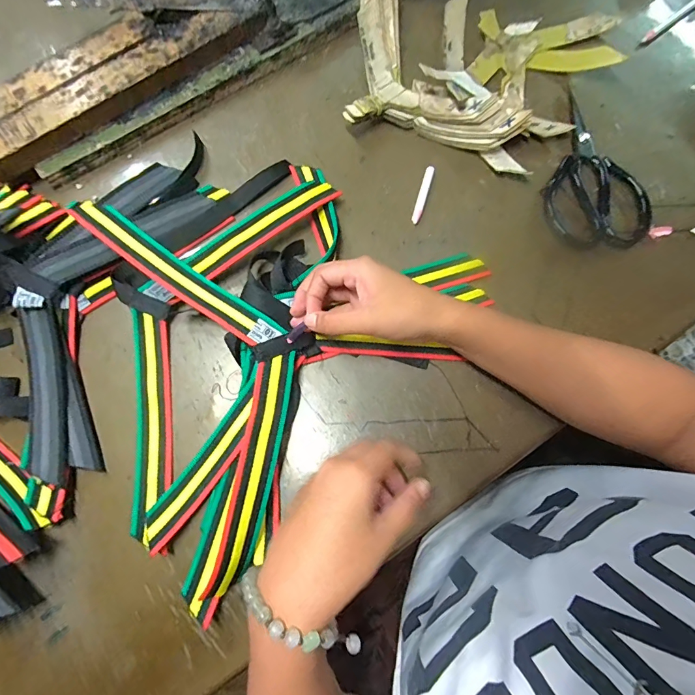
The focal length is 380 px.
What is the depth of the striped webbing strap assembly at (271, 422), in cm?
34.2
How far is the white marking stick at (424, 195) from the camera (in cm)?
38.9
